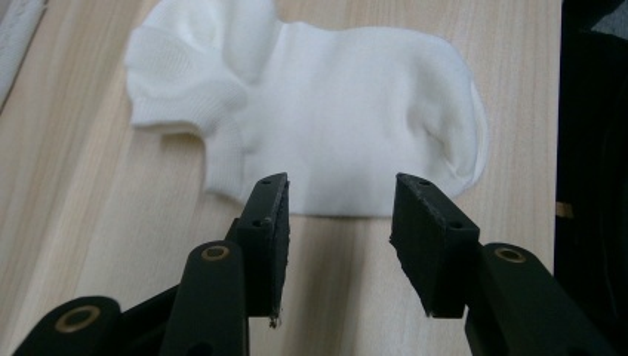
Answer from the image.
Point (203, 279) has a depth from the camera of 6.1 centimetres.
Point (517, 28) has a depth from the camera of 15.5 centimetres.
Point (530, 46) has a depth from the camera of 15.3 centimetres.
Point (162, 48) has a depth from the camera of 14.3 centimetres.
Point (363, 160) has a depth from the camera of 13.8 centimetres.
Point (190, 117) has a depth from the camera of 13.7 centimetres.
